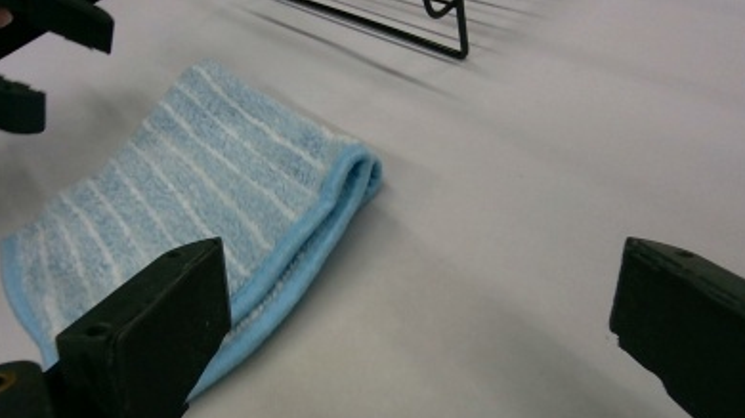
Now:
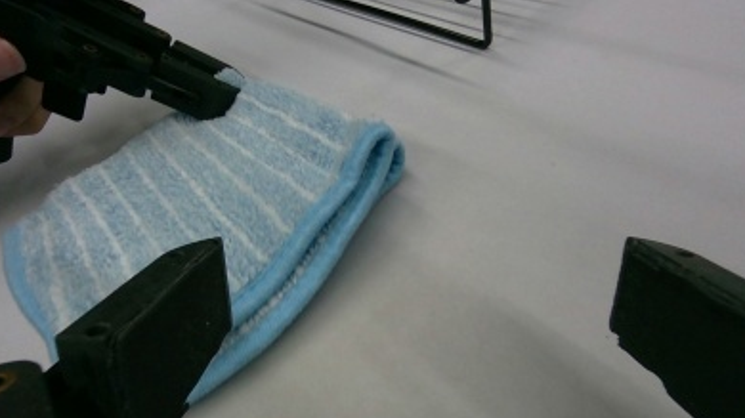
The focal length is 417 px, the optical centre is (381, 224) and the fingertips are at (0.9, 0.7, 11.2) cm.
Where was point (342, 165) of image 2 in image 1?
[322, 186]
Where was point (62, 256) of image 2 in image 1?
[56, 266]
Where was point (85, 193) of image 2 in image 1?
[76, 205]
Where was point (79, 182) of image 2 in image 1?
[69, 193]
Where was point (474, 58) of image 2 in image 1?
[452, 68]
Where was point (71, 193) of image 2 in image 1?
[63, 205]
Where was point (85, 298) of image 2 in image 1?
[77, 308]
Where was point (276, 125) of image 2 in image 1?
[260, 138]
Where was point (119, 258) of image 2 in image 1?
[110, 268]
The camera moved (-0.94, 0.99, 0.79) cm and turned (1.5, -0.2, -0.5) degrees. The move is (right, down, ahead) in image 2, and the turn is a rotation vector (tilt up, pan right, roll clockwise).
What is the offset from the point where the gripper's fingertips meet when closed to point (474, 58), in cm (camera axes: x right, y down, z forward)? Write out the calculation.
In image 1: (452, 68)
Lens distortion: small
Corrected for the turn = (452, 68) rotated by (-1.5, 0.2, 0.5) degrees = (454, 81)
Shift in y = 81 - 58 = 23 px
Pixels from centre = 81 - 224 = -143 px
Depth = (focal length · move down - pixels from centre · move ahead) / shift = (417 · 0.99 - (-143) · 0.79) / 23 = (412.83 - (-112.97)) / 23 = 525.8 / 23 = 22.9 cm
Right of the camera = (x - centre x) · depth / focal length = (474 - 381) · 22.9 / 417 = 5.1 cm
Down from the camera = (y - centre y) · depth / focal length = (58 - 224) · 22.9 / 417 = -9.1 cm
From the fingertips = (right, down, depth) - fingertips = (5.1, -9.1, 22.9) - (0.9, 0.7, 11.2) = (4.2, -9.8, 11.7) cm
Between the fingers? no
